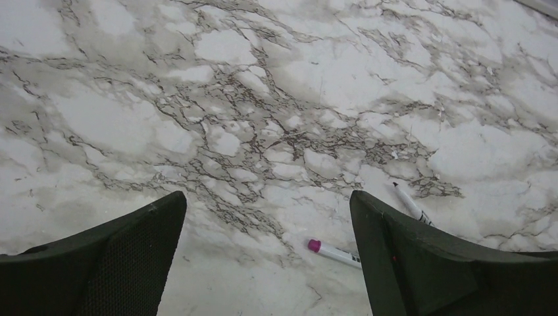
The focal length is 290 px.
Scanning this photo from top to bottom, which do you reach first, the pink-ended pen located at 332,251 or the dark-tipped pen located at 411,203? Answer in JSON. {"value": "the dark-tipped pen"}
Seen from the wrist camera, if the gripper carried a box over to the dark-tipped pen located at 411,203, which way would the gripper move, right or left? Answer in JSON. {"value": "right"}
